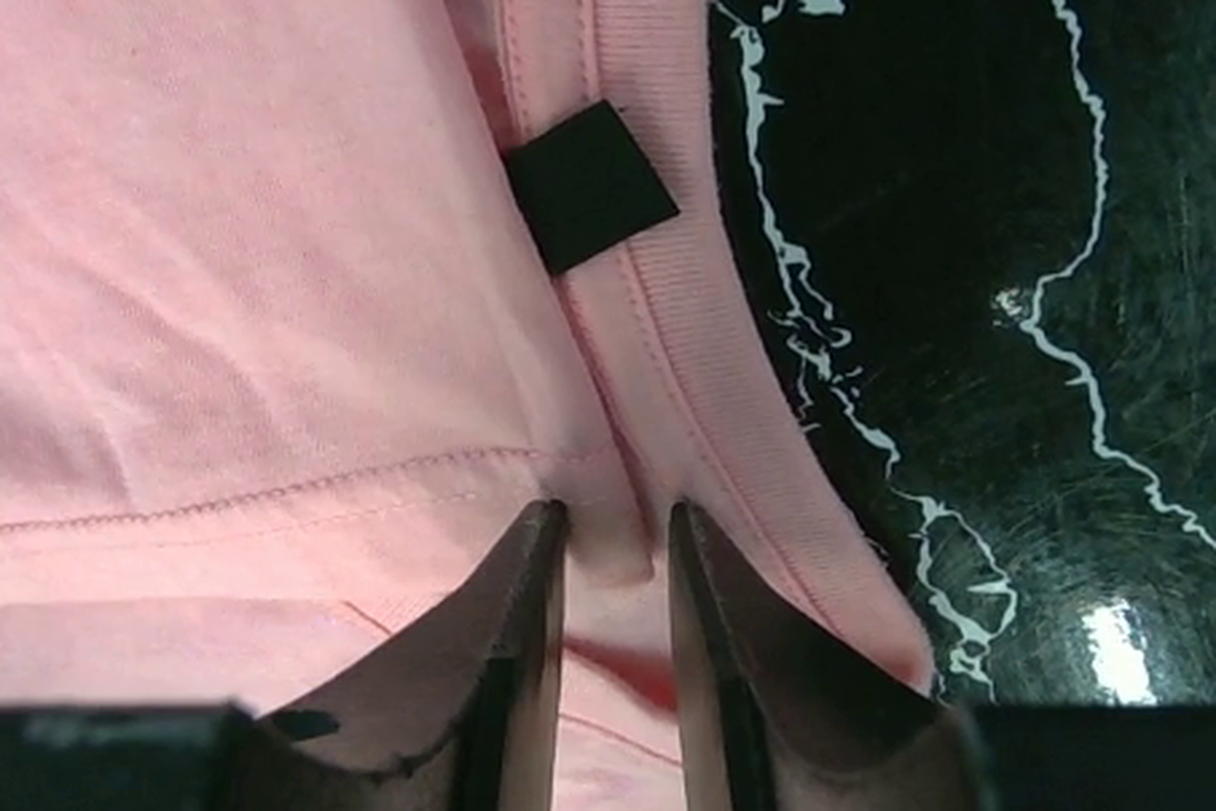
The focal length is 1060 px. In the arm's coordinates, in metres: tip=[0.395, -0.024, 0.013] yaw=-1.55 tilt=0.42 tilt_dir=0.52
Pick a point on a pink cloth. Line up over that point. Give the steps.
Pink cloth: pixel (175, 355)
Where the gripper would land: (612, 529)
Offset right in the image: about -0.063 m
Offset up in the image: about 0.022 m
Image right, in the arm's axes = (cos(yaw), sin(yaw)) = (cos(-1.55), sin(-1.55)) = (0.021, -1.000)
Image up, in the arm's axes = (-sin(yaw), cos(yaw)) = (1.000, 0.021)
Move = offset right * image right + offset up * image up = -0.063 * (0.021, -1.000) + 0.022 * (1.000, 0.021) = (0.021, 0.063) m
Goal = tip + move = (0.395, -0.024) + (0.021, 0.063) = (0.416, 0.039) m
Length of the move = sqrt(0.021^2 + 0.063^2) = 0.066 m
Already lined up (within 0.02 m)? 0.066 >= 0.02, so no
